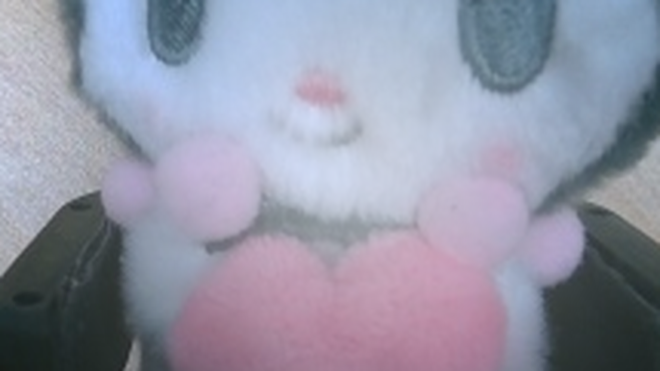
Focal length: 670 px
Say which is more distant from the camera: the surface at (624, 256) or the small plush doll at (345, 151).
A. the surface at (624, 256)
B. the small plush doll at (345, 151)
A

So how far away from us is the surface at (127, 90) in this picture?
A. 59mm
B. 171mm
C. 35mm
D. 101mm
A

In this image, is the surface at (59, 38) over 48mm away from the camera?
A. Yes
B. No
A

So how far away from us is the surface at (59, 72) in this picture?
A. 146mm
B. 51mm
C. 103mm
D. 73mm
C

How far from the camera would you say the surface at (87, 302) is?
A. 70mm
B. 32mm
A

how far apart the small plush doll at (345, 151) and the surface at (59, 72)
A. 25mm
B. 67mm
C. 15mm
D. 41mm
B

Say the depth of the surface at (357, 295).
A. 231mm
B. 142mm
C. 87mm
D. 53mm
D

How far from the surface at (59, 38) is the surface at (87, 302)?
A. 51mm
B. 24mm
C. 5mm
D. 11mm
A

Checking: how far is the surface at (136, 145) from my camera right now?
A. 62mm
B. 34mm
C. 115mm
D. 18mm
A

